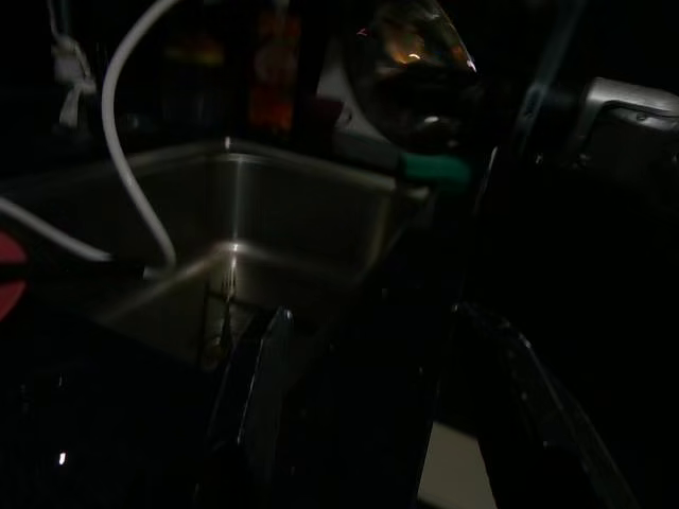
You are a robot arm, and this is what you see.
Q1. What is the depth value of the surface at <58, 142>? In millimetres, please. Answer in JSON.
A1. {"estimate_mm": 505}

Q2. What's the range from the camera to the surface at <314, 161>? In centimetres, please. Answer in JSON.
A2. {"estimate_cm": 70.5}

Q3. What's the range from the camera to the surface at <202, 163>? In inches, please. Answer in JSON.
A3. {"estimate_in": 26.4}

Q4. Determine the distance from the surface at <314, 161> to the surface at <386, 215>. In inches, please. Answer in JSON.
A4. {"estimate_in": 5.8}

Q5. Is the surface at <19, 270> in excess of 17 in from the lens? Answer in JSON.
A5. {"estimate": false}

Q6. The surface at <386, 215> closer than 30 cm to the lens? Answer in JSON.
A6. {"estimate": false}

